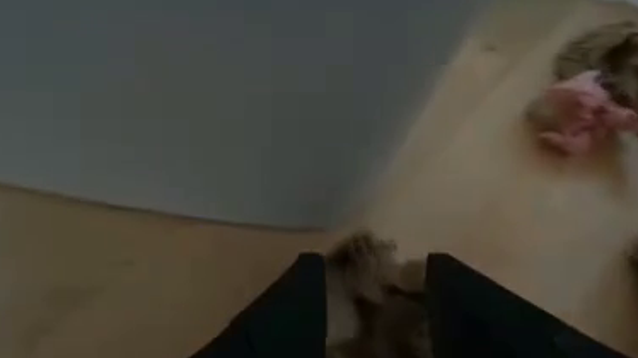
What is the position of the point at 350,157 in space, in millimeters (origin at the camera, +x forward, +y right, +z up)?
(152, 9, 6)

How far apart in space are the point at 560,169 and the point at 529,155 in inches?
0.54

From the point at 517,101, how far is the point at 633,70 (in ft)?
0.158

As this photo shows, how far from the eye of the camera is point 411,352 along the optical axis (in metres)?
0.159

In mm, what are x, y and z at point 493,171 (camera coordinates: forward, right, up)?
(219, 70, 3)

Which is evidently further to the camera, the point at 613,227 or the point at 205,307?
the point at 613,227

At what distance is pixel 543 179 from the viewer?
0.221m

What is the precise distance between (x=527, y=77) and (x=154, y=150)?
0.178 metres

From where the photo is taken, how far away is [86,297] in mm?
166

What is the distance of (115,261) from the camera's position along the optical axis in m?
0.173

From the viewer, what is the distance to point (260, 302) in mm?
82

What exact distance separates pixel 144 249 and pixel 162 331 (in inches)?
1.10

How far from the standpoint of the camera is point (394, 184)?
0.207 metres

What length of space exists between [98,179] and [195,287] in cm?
4.4

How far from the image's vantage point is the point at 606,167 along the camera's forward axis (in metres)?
0.230

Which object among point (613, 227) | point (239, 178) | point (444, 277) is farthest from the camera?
point (613, 227)

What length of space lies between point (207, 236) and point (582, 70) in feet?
0.594

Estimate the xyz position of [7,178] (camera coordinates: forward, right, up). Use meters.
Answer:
(0.175, -0.098, 0.000)

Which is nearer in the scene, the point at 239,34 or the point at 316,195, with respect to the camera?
the point at 239,34

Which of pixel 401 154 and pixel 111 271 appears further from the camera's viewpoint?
pixel 401 154

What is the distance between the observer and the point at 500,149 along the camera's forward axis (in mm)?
226

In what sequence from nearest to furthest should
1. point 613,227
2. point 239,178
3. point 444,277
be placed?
point 444,277, point 239,178, point 613,227

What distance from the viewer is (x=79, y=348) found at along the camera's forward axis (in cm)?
15.7
